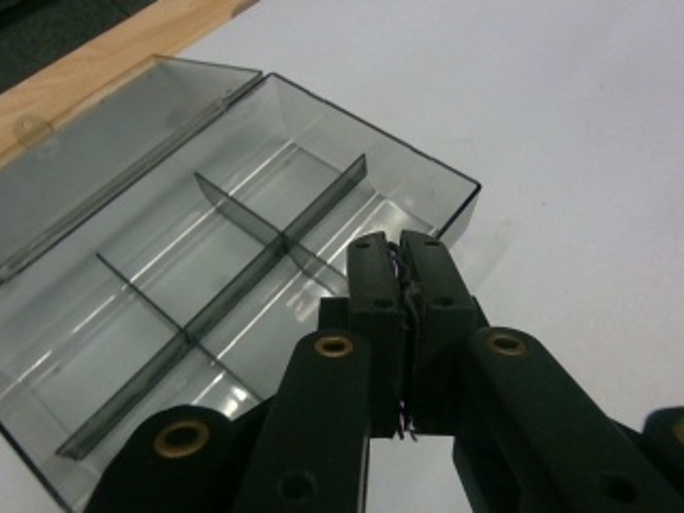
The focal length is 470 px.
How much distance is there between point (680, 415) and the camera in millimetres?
60

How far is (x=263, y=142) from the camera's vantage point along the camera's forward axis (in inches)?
10.63

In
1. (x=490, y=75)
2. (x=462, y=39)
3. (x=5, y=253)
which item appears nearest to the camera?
(x=5, y=253)

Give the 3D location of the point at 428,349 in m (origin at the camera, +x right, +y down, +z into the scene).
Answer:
(0.015, 0.016, 0.078)

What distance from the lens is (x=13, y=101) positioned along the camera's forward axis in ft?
1.121

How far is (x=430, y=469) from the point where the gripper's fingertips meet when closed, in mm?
103

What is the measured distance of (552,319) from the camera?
0.683 ft

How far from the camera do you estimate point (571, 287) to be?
216 millimetres

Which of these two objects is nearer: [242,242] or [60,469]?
[60,469]

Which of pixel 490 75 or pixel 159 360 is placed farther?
pixel 490 75

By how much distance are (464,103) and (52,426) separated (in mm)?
268

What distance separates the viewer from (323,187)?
0.826 feet

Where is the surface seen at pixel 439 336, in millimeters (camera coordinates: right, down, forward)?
(16, 13, 78)

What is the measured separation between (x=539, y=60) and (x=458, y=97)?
0.065 meters

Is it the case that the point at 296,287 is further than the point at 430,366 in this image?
Yes

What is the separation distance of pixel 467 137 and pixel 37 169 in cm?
25.1

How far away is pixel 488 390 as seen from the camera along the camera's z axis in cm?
6.5

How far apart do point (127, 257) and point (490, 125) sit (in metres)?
0.212

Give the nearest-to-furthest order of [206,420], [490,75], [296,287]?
[206,420]
[296,287]
[490,75]

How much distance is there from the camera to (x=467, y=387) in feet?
0.239

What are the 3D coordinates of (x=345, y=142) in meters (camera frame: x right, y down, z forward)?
(0.002, -0.058, 0.235)

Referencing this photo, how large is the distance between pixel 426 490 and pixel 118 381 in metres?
0.137

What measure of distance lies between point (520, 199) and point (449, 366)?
0.188 m

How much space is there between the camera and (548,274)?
0.721 ft

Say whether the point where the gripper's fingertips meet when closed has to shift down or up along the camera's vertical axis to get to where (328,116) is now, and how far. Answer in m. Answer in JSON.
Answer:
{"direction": "up", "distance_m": 0.077}

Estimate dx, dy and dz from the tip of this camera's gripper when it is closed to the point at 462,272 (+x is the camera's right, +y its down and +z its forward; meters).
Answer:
(0.047, 0.000, 0.109)

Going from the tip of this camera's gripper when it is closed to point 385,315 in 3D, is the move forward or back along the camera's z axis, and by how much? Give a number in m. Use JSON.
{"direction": "back", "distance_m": 0.037}
